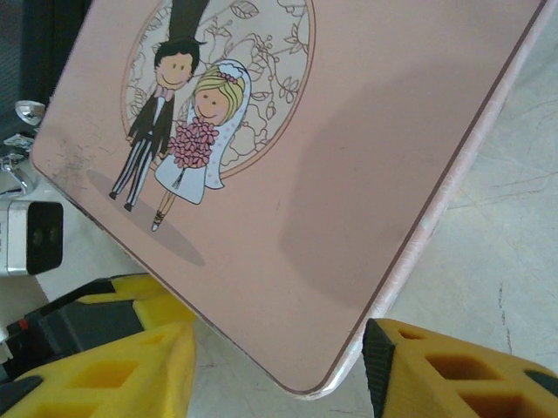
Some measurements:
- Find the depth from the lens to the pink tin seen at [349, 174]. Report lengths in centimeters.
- Approximately 13.0 cm.
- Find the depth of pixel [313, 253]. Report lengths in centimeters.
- Approximately 13.3 cm.
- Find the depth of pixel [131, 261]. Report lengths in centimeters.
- Approximately 29.6 cm.
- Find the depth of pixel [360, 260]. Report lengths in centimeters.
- Approximately 12.4 cm.
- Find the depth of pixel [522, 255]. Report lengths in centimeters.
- Approximately 17.2 cm.
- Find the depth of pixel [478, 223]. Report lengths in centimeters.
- Approximately 18.2 cm.
